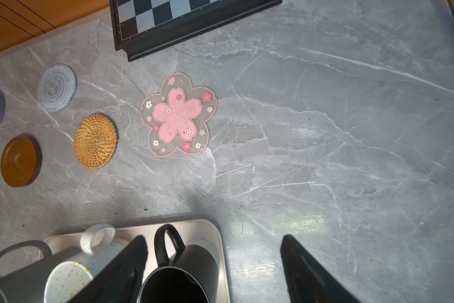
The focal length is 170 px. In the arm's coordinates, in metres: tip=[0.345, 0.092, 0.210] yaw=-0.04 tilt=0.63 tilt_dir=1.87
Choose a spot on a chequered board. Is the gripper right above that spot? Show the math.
Chequered board: at (186, 16)
Going straight down, the gripper lands at: (239, 193)
Error right in the image ≈ -0.083 m
Error up in the image ≈ 0.289 m
Image right, in the arm's axes = (cos(yaw), sin(yaw)) = (cos(-0.04), sin(-0.04)) = (0.999, -0.040)
Image up, in the arm's axes = (-sin(yaw), cos(yaw)) = (0.040, 0.999)
Move = error right × image right + error up × image up = -0.083 × (0.999, -0.040) + 0.289 × (0.040, 0.999) = (-0.071, 0.292) m
Target = tip + move = (0.345, 0.092) + (-0.071, 0.292) = (0.274, 0.384) m
Distance to move = √((-0.071)² + 0.292²) = 0.301 m
Lined up (within 0.02 m)? 0.301 ≥ 0.02, so no
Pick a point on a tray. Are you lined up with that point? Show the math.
Tray: at (194, 223)
Going straight down, the gripper lands at: (239, 193)
Error right in the image ≈ -0.074 m
Error up in the image ≈ -0.046 m
Image right, in the arm's axes = (cos(yaw), sin(yaw)) = (cos(-0.04), sin(-0.04)) = (0.999, -0.040)
Image up, in the arm's axes = (-sin(yaw), cos(yaw)) = (0.040, 0.999)
Move = error right × image right + error up × image up = -0.074 × (0.999, -0.040) + (-0.046) × (0.040, 0.999) = (-0.076, -0.043) m
Target = tip + move = (0.345, 0.092) + (-0.076, -0.043) = (0.269, 0.049) m
Distance to move = √((-0.076)² + (-0.043)²) = 0.087 m
Lined up (within 0.02 m)? 0.087 ≥ 0.02, so no
